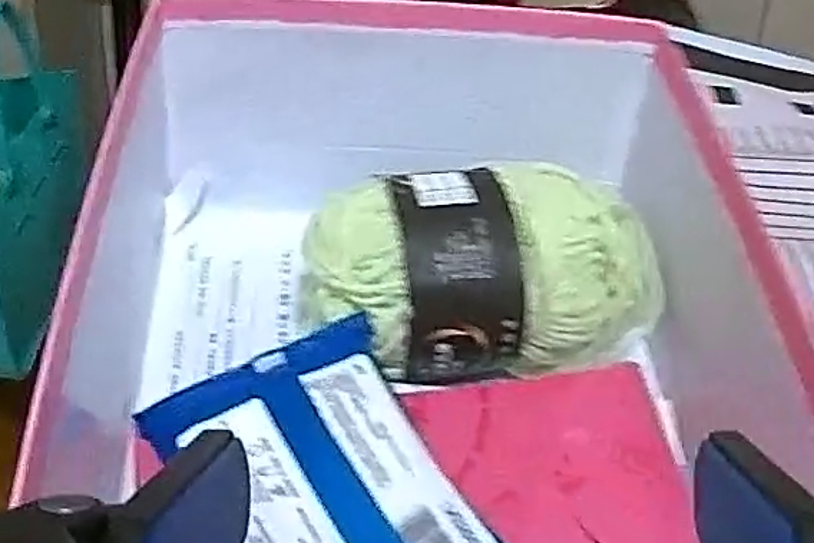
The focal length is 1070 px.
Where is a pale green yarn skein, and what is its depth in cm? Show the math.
Location: (565, 262)
Edge pixels: (297, 291), (655, 257)
Size in pixels = sqrt((655 - 297)**2 + (291 - 257)**2) = 360 px
True size ~ 13.0 cm
Distance = focal length * true size / size in pixels = 1070 * 13.0 / 360 = 38.6 cm
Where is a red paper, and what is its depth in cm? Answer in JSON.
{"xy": [565, 495], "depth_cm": 33.3}
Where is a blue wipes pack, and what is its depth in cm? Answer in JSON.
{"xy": [348, 495], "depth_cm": 30.0}
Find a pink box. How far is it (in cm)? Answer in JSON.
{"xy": [748, 235], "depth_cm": 33.2}
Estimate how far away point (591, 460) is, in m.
0.344
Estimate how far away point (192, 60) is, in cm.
41.5
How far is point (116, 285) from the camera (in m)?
0.337
